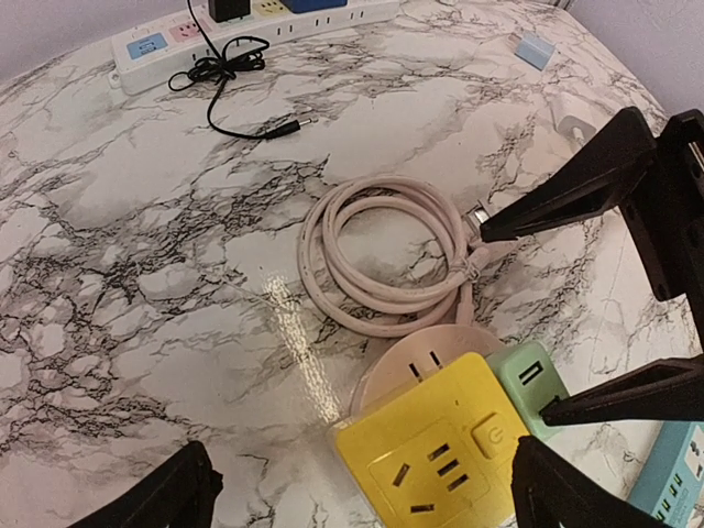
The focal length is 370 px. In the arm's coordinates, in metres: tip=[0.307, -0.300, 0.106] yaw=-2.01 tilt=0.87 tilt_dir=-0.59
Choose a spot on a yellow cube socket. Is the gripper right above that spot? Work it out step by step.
Yellow cube socket: pixel (429, 457)
Spot straight below the gripper: (355, 461)
Gap right in the picture ~ 0.024 m
Gap up in the picture ~ 0.000 m
Picture right, in the arm's axes = (cos(yaw), sin(yaw)) = (cos(-2.01), sin(-2.01)) = (-0.425, -0.905)
Picture up, in the arm's axes = (-sin(yaw), cos(yaw)) = (0.905, -0.425)
Move = gap right * picture right + gap up * picture up = 0.024 * (-0.425, -0.905) + 0.000 * (0.905, -0.425) = (-0.010, -0.022) m
New position = tip + move = (0.307, -0.300) + (-0.010, -0.022) = (0.297, -0.322) m
Distance to move = sqrt((-0.010)**2 + (-0.022)**2) = 0.024 m
Lined up (within 0.02 m)? 0.024 >= 0.02, so no
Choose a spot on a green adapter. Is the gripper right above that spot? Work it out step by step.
Green adapter: pixel (524, 369)
Spot straight below the gripper: (355, 461)
Gap right in the picture ~ 0.071 m
Gap up in the picture ~ 0.030 m
Picture right, in the arm's axes = (cos(yaw), sin(yaw)) = (cos(-2.01), sin(-2.01)) = (-0.425, -0.905)
Picture up, in the arm's axes = (-sin(yaw), cos(yaw)) = (0.905, -0.425)
Move = gap right * picture right + gap up * picture up = 0.071 * (-0.425, -0.905) + 0.030 * (0.905, -0.425) = (-0.003, -0.077) m
New position = tip + move = (0.307, -0.300) + (-0.003, -0.077) = (0.304, -0.377) m
Distance to move = sqrt((-0.003)**2 + (-0.077)**2) = 0.077 m
Lined up (within 0.02 m)? 0.077 >= 0.02, so no
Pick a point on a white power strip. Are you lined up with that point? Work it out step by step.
White power strip: pixel (160, 48)
Spot straight below the gripper: (355, 461)
Gap right in the picture ~ -0.160 m
Gap up in the picture ~ 0.288 m
Picture right, in the arm's axes = (cos(yaw), sin(yaw)) = (cos(-2.01), sin(-2.01)) = (-0.425, -0.905)
Picture up, in the arm's axes = (-sin(yaw), cos(yaw)) = (0.905, -0.425)
Move = gap right * picture right + gap up * picture up = -0.160 * (-0.425, -0.905) + 0.288 * (0.905, -0.425) = (0.329, 0.022) m
New position = tip + move = (0.307, -0.300) + (0.329, 0.022) = (0.636, -0.278) m
Distance to move = sqrt(0.329**2 + 0.022**2) = 0.330 m
Lined up (within 0.02 m)? 0.330 >= 0.02, so no
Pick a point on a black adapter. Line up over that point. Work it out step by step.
Black adapter: pixel (226, 13)
Spot straight below the gripper: (355, 461)
Gap right in the picture ~ -0.111 m
Gap up in the picture ~ 0.337 m
Picture right, in the arm's axes = (cos(yaw), sin(yaw)) = (cos(-2.01), sin(-2.01)) = (-0.425, -0.905)
Picture up, in the arm's axes = (-sin(yaw), cos(yaw)) = (0.905, -0.425)
Move = gap right * picture right + gap up * picture up = -0.111 * (-0.425, -0.905) + 0.337 * (0.905, -0.425) = (0.352, -0.043) m
New position = tip + move = (0.307, -0.300) + (0.352, -0.043) = (0.659, -0.343) m
Distance to move = sqrt(0.352**2 + (-0.043)**2) = 0.355 m
Already lined up (within 0.02 m)? 0.355 >= 0.02, so no
